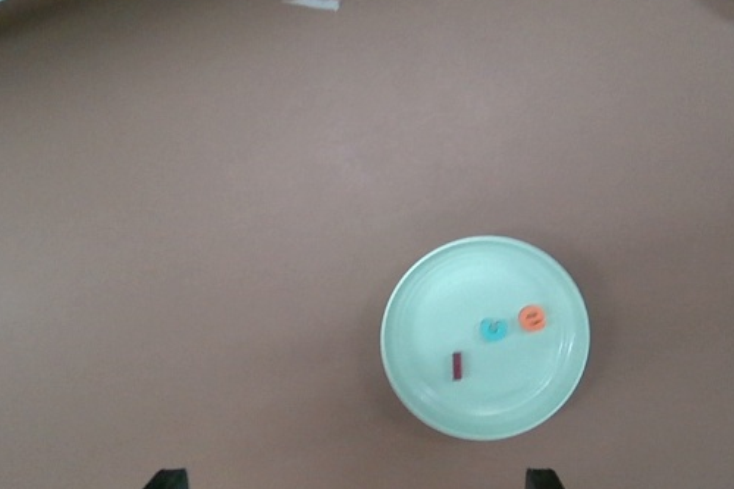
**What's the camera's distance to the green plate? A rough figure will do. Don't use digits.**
fifty-six centimetres

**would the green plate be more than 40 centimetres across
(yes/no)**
no

